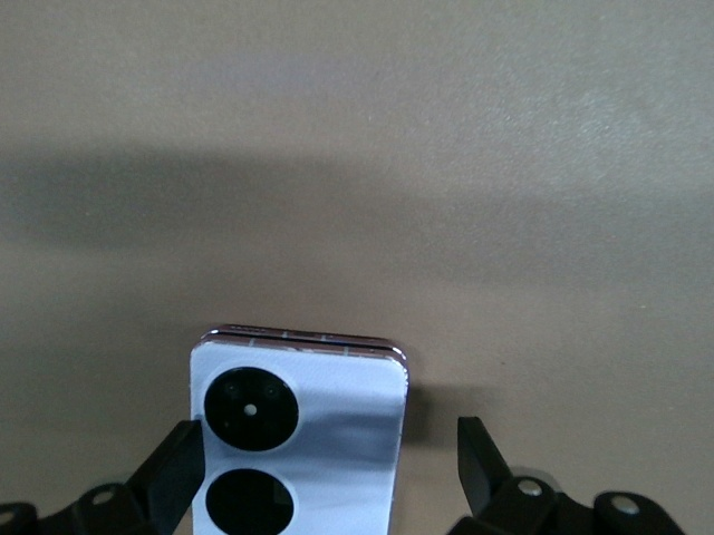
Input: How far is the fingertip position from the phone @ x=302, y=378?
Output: Looks like 3.6 centimetres.
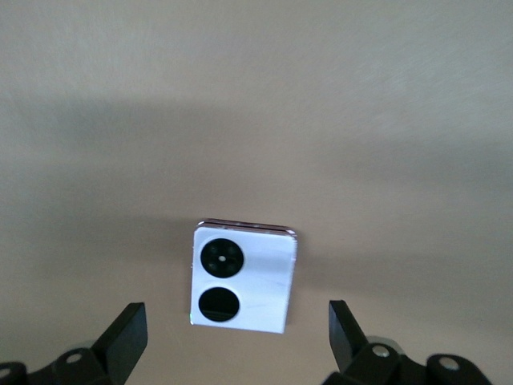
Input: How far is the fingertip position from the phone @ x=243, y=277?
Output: Looks like 5.9 centimetres.
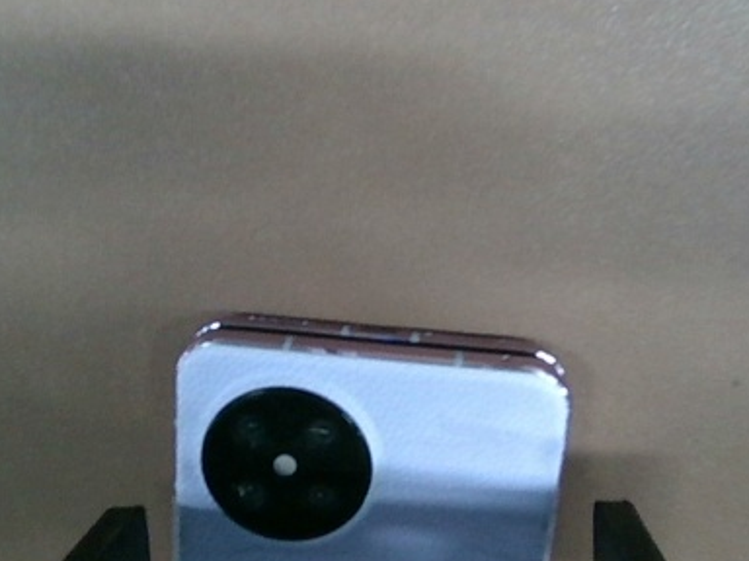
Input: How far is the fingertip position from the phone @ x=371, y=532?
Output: Looks like 2.5 centimetres.
